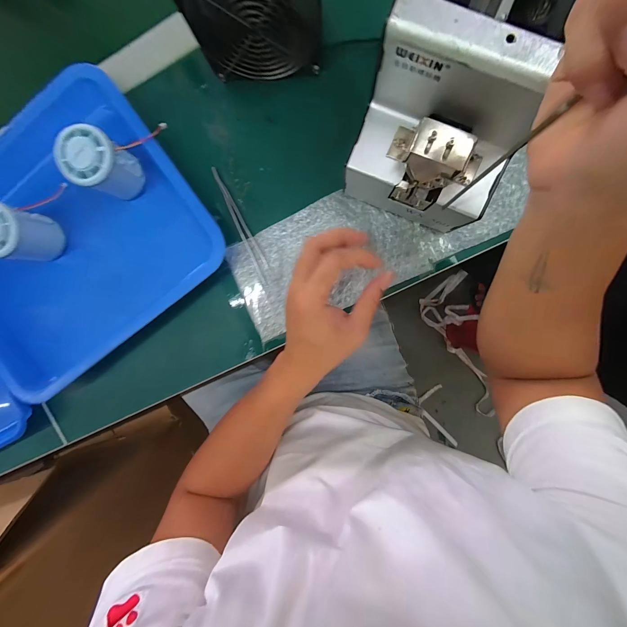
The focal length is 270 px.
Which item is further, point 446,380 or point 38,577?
point 446,380

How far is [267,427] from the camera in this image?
292 mm

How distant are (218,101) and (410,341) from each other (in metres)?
1.009

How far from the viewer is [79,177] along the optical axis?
0.270 metres

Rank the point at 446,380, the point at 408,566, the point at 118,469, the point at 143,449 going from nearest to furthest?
1. the point at 408,566
2. the point at 118,469
3. the point at 143,449
4. the point at 446,380

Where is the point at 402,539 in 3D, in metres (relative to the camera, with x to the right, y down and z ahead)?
(0.065, 0.165, 0.197)

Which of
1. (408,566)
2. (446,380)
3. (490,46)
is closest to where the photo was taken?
(490,46)

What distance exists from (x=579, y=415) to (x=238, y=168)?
404 mm

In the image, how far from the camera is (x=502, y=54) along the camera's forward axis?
15.3cm

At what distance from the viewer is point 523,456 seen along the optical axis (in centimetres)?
22.8

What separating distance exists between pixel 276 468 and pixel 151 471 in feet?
1.276

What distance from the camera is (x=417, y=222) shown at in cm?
30.4

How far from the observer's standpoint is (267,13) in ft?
0.759

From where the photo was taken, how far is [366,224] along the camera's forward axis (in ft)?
0.999

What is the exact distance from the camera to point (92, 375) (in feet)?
1.146

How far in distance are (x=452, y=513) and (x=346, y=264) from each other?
0.688 feet

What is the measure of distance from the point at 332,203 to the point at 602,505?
32.6 cm

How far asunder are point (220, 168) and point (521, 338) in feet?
1.158

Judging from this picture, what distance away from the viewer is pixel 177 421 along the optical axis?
691mm

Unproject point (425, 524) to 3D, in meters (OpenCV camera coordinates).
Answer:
(0.084, 0.159, 0.203)

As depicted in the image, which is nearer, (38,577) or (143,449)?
(38,577)

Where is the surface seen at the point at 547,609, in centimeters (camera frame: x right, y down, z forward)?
(12.8, 16.1, 14.7)

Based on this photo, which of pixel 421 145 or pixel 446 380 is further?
pixel 446 380
